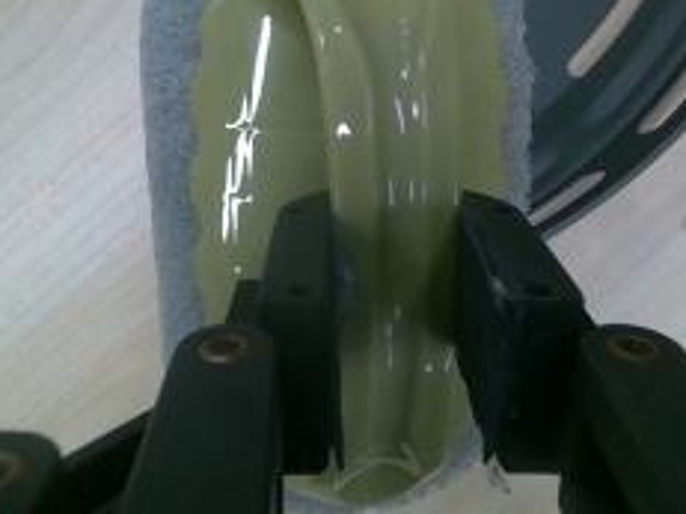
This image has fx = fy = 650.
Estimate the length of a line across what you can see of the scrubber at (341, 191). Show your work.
Real size ≈ 7.2 cm
Edges: (152, 191), (524, 191)
Size in pixels = 524 - 152 = 372 px
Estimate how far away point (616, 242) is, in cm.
25.5
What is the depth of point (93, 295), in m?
0.233
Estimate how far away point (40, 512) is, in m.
0.054
